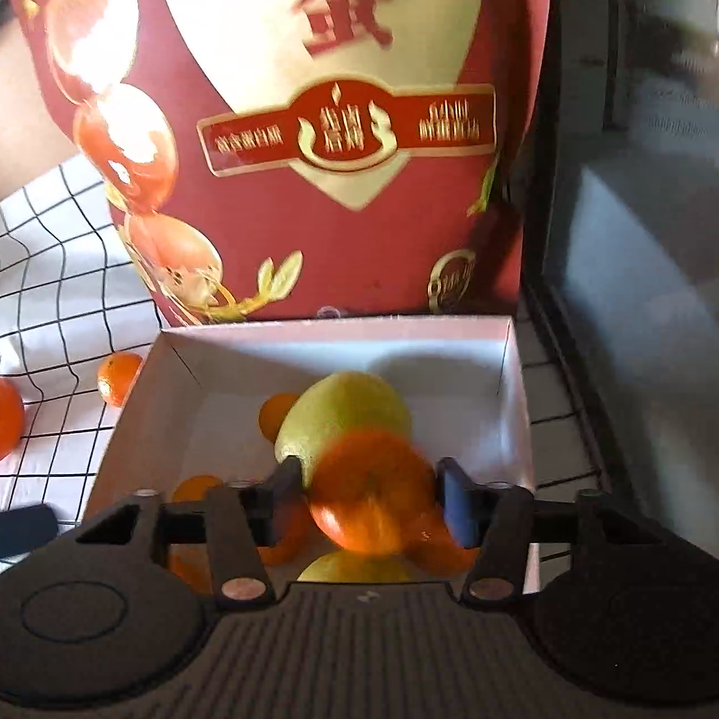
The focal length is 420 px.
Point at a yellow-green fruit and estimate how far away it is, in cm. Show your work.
Pixel: (347, 410)
Opposite edges: (274, 451), (397, 393)
Size in pixels = sqrt((397 - 274)**2 + (451 - 393)**2) = 136 px
Actual size ~ 6.4 cm
Depth = focal length * actual size / size in pixels = 420 * 6.4 / 136 = 19.8 cm
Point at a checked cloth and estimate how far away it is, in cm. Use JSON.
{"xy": [26, 303], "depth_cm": 27.5}
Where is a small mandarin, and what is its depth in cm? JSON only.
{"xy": [119, 377], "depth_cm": 25.9}
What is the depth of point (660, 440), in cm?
13.9
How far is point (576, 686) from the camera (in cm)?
3.6
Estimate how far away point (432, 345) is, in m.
0.201
